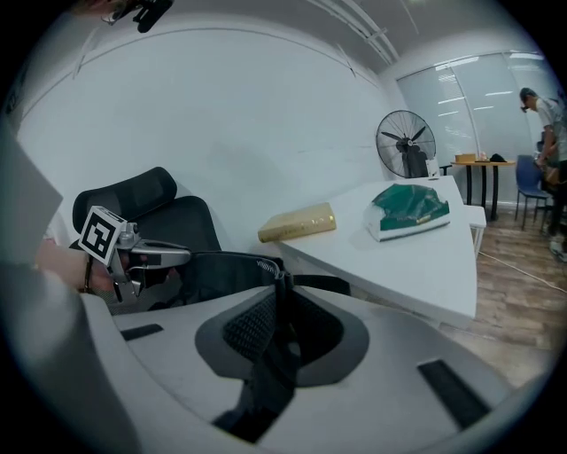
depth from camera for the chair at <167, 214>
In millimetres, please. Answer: Around 383 millimetres.
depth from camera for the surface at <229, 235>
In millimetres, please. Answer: Around 561 millimetres.
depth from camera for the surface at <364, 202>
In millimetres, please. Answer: Around 510 millimetres.
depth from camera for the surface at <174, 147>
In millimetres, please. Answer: Around 415 millimetres.
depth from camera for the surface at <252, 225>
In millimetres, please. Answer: Around 613 millimetres.
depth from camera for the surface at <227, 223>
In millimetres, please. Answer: Around 555 millimetres.
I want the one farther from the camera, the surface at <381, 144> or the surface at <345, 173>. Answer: The surface at <381, 144>.
